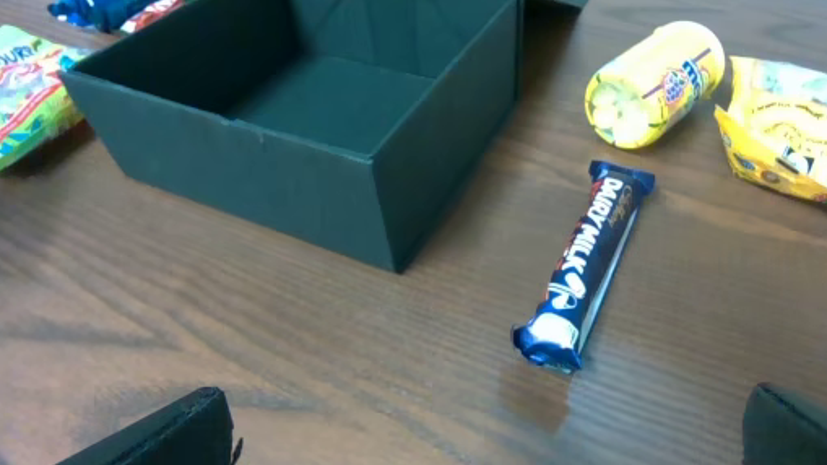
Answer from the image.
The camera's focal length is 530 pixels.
Operator: Relative to the gripper in the camera image, which side does the green packet @ [20, 109] occupy, left or right?
Robot: Left.
Operator: Would the centre of the photo get closer to the candy bag @ [803, 130] if the candy bag @ [803, 130] were nudged slightly rightward?
Robot: No.
Operator: Coming at the green packet @ [20, 109] from the side opposite the gripper: is that from the left or right in the image?
Robot: Left.
Operator: If the camera had to dodge the candy bag @ [803, 130], which way should it dodge, right or left?
Robot: Left.
